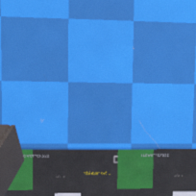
Q: Looking at this photo, what's the depth of the point at <110, 169>?
A: 105.8 centimeters
Q: How much more remote from the camera is the point at <169, 151> than the point at <85, 88>?
A: 71.2 centimeters
Q: Give me the depth of the point at <160, 135>.
A: 32.4 centimeters
Q: Please give distance of the point at <110, 169> from the point at <85, 88>.
A: 75.4 centimeters
Q: Measure the point at <160, 135> to the point at <169, 151>, straight line.
A: 72.6 centimeters
